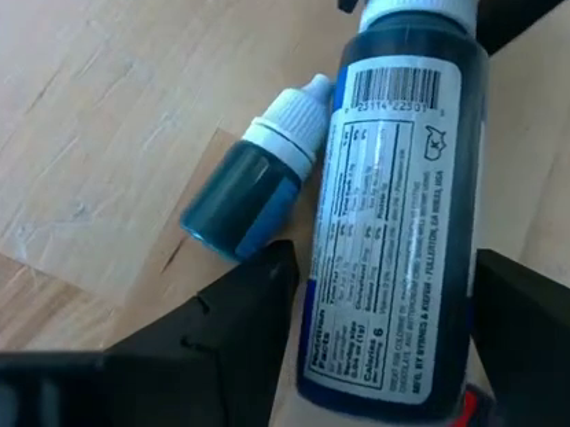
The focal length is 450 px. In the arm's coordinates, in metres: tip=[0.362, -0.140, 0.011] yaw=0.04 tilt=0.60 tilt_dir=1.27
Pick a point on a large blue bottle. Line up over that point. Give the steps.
Large blue bottle: at (383, 332)
Where the gripper would land: (378, 262)
Gap right in the image ≈ -0.009 m
Gap up in the image ≈ -0.014 m
Image right, in the arm's axes = (cos(yaw), sin(yaw)) = (cos(0.04), sin(0.04)) = (0.999, 0.040)
Image up, in the arm's axes = (-sin(yaw), cos(yaw)) = (-0.040, 0.999)
Move = gap right * image right + gap up * image up = -0.009 * (0.999, 0.040) + (-0.014) * (-0.040, 0.999) = (-0.008, -0.014) m
Target = tip + move = (0.362, -0.140) + (-0.008, -0.014) = (0.354, -0.154) m
Distance to move = sqrt((-0.008)^2 + (-0.014)^2) = 0.016 m
Already lined up (within 0.02 m)? 0.016 < 0.02, so yes
